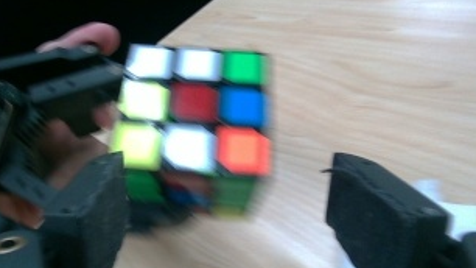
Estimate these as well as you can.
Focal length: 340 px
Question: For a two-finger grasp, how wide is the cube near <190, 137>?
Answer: 63 mm

